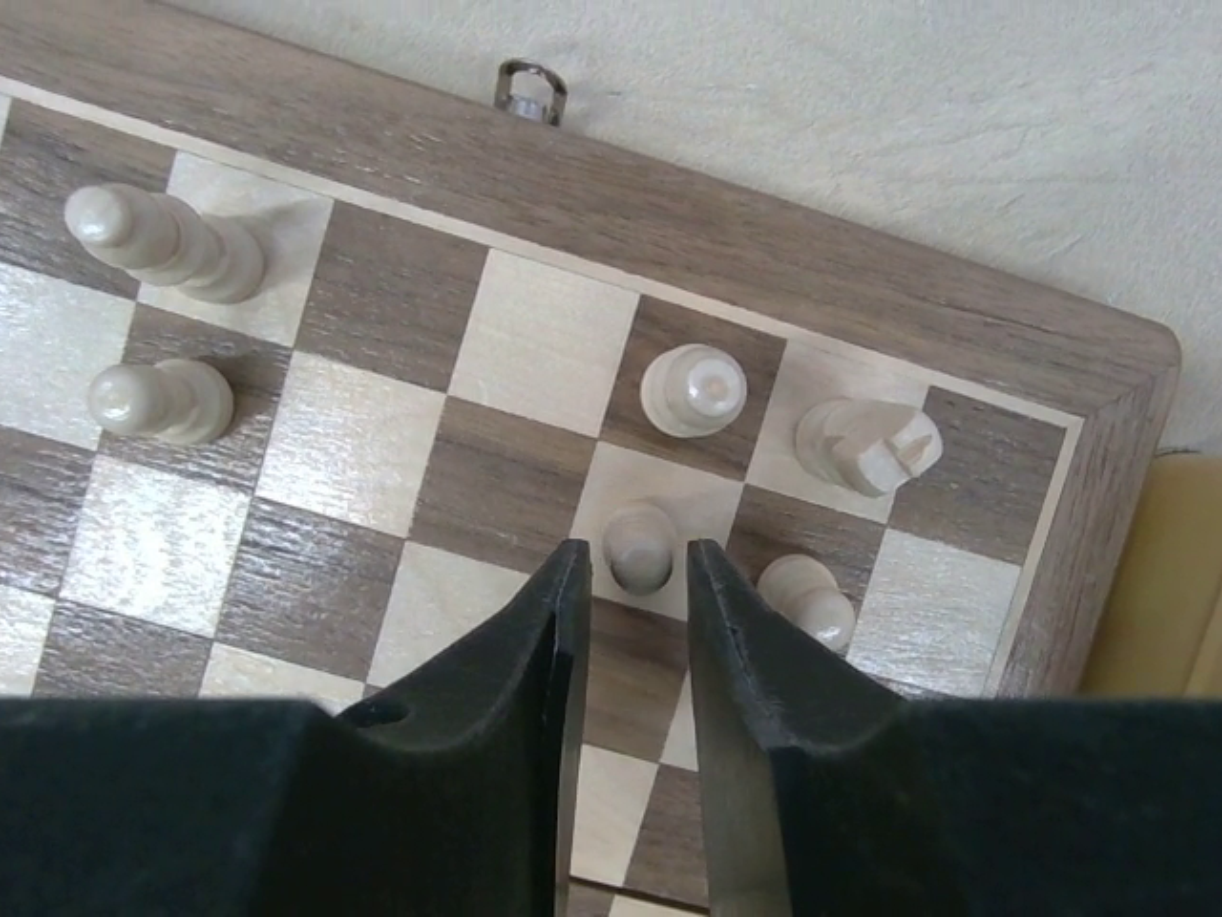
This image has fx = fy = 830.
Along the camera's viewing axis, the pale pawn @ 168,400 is 13.8 cm out.
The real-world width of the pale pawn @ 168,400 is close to 1.3 cm.
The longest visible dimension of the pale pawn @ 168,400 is 2.6 cm.
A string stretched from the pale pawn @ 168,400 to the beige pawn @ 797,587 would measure 11.6 cm.
